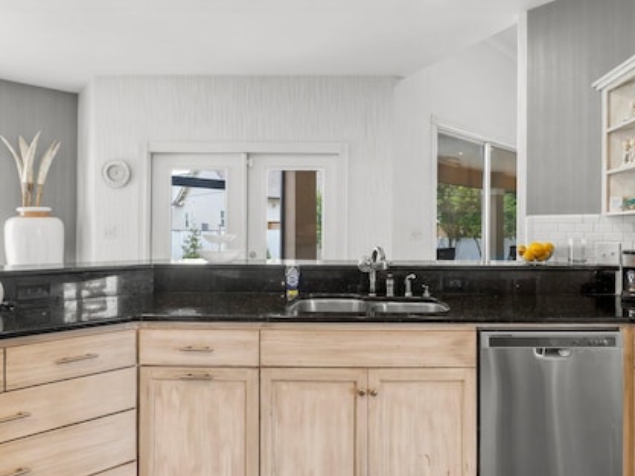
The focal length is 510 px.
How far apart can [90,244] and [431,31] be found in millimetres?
3924

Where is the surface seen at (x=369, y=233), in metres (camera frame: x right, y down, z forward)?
(0.51, -0.04, 4.94)

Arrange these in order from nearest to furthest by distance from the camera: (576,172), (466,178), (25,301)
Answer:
1. (25,301)
2. (576,172)
3. (466,178)

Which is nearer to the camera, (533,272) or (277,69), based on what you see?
(533,272)

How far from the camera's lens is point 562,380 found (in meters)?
1.97

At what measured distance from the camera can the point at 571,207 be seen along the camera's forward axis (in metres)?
3.11

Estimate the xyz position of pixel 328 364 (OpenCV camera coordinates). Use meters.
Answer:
(0.05, 0.51, 2.07)

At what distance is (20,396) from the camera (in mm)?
1881

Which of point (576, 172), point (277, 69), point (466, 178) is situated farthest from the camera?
point (466, 178)

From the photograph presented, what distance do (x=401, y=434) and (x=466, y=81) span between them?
478cm

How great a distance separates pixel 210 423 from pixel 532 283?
5.80ft

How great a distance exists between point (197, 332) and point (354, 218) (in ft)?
9.81

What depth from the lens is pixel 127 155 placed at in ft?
17.2

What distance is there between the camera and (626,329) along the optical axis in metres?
1.98

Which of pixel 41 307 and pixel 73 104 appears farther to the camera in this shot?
pixel 73 104

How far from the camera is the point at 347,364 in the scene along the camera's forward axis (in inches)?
81.1

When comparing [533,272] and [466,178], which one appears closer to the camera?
[533,272]

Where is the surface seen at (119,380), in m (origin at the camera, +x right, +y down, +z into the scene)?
(-0.77, 0.57, 2.11)

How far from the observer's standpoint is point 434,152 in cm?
531

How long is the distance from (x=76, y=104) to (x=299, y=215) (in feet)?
9.32

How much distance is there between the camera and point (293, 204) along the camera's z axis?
204 inches

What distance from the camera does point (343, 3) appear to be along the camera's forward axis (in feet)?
11.3

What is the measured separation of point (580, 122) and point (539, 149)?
309mm
